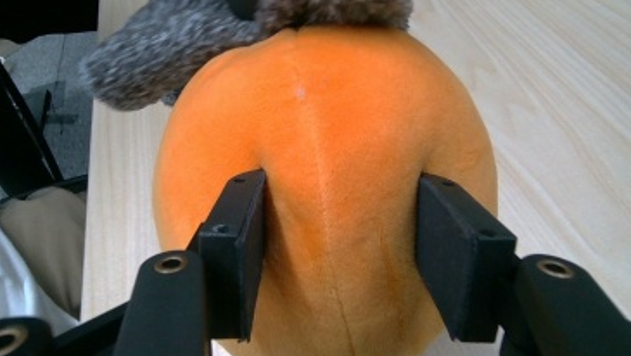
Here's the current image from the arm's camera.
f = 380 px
[request] Camera distance of point [218, 242]?
[reply] 2.6 in.
[request] The orange plush at pixel [325, 156] and the grey furry cloth at pixel [196, 26]: which of them is farther from the lens?
[reply] The grey furry cloth.
[request] Please tell me the depth of point [76, 282] as seen from the camera.
[reply] 10.3 in.
